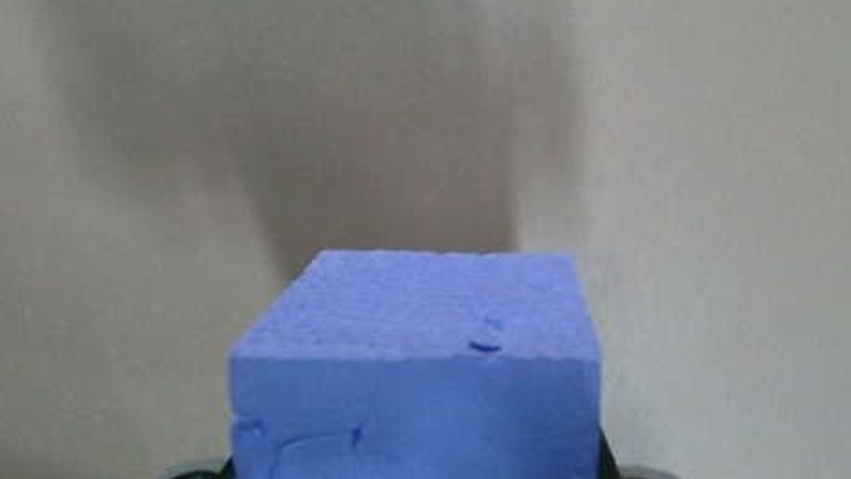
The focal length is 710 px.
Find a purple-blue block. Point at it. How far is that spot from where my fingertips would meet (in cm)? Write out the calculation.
Where the fingertips would meet: pixel (434, 449), depth: about 16.4 cm
Purple-blue block: pixel (413, 391), depth: about 10.9 cm
Forward = object depth - fingertip depth = 10.9 - 16.4 = -5.5 cm
Right of the fingertips: about 0.0 cm
Down from the fingertips: about -3.0 cm
Distance = sqrt(forward^2 + right^2 + down^2) = sqrt((-5.5)^2 + 0.0^2 + (-3.0)^2) = 6.3 cm
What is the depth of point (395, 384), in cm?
10.9
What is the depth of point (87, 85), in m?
0.198
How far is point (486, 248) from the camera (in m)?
0.210
